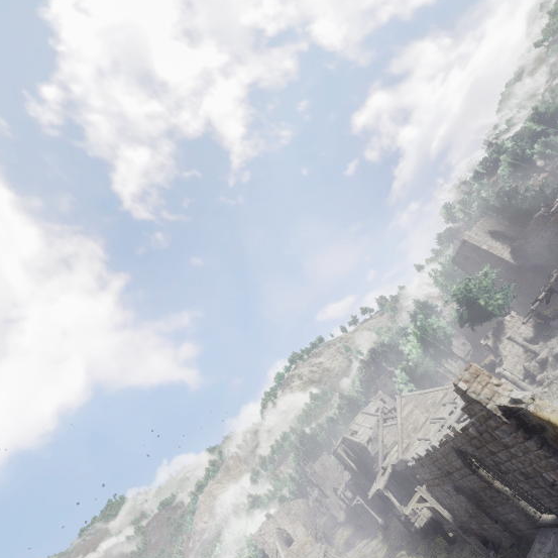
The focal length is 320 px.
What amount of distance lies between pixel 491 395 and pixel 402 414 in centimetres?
2001

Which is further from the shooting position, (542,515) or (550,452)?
(542,515)

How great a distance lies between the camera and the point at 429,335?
138ft

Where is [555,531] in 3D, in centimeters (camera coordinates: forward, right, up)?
(1350, 1122, -1026)

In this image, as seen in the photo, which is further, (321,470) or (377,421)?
(321,470)

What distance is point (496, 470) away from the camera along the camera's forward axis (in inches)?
579

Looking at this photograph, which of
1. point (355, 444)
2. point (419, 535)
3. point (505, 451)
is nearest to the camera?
point (505, 451)

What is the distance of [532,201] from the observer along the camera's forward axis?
40.2m

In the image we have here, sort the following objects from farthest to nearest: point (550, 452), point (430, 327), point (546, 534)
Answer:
point (430, 327) > point (546, 534) > point (550, 452)

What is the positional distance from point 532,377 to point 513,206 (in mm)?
21666

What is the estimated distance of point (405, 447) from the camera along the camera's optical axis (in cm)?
2840

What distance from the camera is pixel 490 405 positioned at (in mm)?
11711

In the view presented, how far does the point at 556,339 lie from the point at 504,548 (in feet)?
48.5

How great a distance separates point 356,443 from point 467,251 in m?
29.7

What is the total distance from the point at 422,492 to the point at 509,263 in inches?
1129

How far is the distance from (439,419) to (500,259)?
19230 mm

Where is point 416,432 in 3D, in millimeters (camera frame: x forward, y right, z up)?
(28988, 12124, -13593)

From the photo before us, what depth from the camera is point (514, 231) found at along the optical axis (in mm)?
38004

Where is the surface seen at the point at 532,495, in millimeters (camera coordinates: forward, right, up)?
(13366, 10200, -8757)

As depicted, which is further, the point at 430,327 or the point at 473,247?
the point at 430,327

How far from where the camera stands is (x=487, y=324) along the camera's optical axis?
140ft

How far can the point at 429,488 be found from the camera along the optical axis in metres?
20.9

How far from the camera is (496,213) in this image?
136 ft
